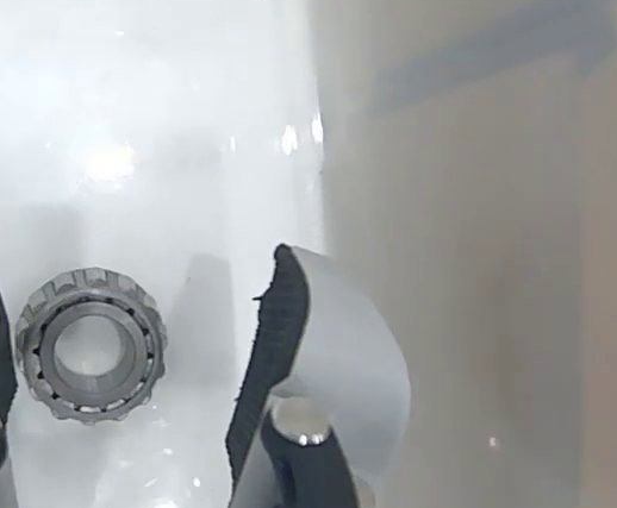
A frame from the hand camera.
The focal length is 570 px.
**Question:** Ranking the surface at 465,353 and the surface at 416,494 by distance from the camera, which comes out farther? Use a full sentence.
**Answer:** Of the surface at 465,353 and the surface at 416,494, the more distant from the viewpoint is the surface at 416,494.

**Question:** Please report the distance between the lens and the bearing located at 89,362. Use a full sentence.
**Answer:** The distance from the camera to the bearing located at 89,362 is 13.2cm.

**Question:** What is the distance between the surface at 19,419 and the bearing located at 89,362, measured point to point? Use a full sentence.
**Answer:** The surface at 19,419 and the bearing located at 89,362 are 2.6cm apart.

**Question:** For this image, determine the depth of the surface at 68,238. Use a full sentence.
**Answer:** Relative to the camera, the surface at 68,238 sits at a depth of 13.5cm.

